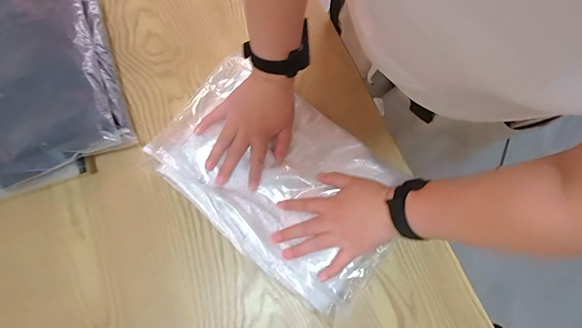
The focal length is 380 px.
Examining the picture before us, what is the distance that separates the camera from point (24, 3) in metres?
0.52

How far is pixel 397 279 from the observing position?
0.52 metres

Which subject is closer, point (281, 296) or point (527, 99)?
point (527, 99)

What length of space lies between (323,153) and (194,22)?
0.31m

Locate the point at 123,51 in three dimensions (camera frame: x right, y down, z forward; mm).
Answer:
(-267, -180, 591)

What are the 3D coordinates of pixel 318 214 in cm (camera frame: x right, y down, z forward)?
(3.6, 6.3, 48.4)

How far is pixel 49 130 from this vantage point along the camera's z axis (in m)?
0.49

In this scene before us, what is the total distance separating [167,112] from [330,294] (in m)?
0.35

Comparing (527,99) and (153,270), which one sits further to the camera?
(153,270)

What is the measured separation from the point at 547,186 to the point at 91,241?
0.53m

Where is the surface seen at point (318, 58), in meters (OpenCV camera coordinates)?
(0.044, -0.166, 0.580)

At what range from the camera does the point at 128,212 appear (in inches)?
21.11

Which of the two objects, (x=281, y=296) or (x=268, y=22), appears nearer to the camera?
(x=268, y=22)

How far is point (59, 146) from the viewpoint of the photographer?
0.49 meters

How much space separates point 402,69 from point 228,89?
0.794ft

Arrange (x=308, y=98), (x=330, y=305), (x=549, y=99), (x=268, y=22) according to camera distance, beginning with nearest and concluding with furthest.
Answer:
(x=549, y=99)
(x=268, y=22)
(x=330, y=305)
(x=308, y=98)

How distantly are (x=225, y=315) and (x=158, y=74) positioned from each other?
362mm

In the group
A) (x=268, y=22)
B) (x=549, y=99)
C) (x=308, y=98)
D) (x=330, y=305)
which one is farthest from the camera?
(x=308, y=98)

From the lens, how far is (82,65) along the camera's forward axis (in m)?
0.51

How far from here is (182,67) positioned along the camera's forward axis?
1.911 feet

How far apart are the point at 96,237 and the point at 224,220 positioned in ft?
0.60

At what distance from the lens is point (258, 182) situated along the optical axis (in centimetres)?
51.7

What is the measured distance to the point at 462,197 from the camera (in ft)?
1.14
